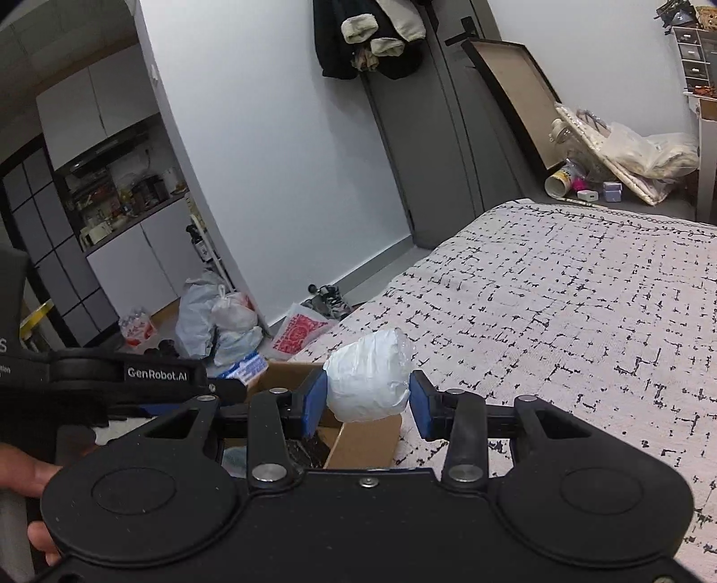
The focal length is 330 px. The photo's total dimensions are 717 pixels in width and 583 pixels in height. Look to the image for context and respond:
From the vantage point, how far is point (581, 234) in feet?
1.581

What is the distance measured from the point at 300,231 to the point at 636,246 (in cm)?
127.6

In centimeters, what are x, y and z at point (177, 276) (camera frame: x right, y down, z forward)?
(-141.5, -13.9, 220.2)

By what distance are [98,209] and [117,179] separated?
29.4cm

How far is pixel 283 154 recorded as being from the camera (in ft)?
4.255

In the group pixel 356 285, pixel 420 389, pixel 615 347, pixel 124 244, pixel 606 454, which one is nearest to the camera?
pixel 606 454

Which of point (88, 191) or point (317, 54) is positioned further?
point (88, 191)

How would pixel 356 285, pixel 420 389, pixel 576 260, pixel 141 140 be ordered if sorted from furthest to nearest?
pixel 141 140 → pixel 356 285 → pixel 576 260 → pixel 420 389

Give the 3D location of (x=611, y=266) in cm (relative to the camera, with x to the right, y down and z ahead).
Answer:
(34.6, -4.1, 38.5)

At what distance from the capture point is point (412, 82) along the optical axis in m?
1.234

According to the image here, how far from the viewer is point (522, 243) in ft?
1.687

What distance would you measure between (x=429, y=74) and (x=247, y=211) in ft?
3.104

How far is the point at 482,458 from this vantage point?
61mm

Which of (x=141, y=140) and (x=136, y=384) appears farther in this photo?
(x=141, y=140)

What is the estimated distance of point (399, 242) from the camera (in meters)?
1.773

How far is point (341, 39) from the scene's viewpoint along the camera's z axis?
1.047m

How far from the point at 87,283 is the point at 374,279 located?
243.6cm

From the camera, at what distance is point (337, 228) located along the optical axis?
1.536m

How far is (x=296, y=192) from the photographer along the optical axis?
137.5 centimetres

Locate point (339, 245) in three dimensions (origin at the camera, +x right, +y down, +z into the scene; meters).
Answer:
(-0.133, -0.237, 1.571)

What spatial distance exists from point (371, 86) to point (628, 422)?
5.473ft

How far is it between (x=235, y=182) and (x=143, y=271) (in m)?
1.392
